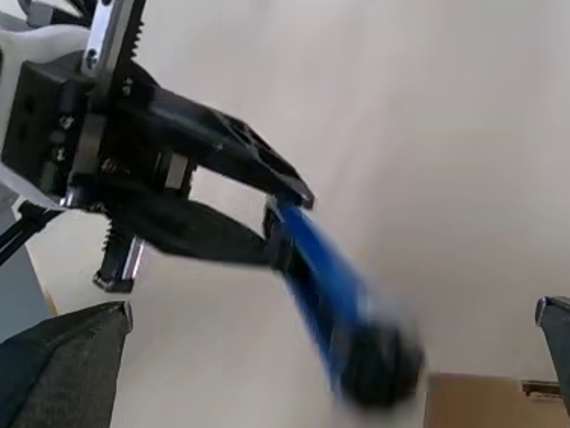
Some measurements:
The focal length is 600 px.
[INFO] true distance the spot at (x=405, y=86) to the spot at (x=219, y=257) (inches): 6.1
[INFO] far object the spot at (x=405, y=86) vs the spot at (x=295, y=204): spot at (x=405, y=86)
[INFO] the spot at (x=77, y=200) depth value (inches): 7.7
[INFO] the spot at (x=297, y=215) range from camera (inches): 6.7
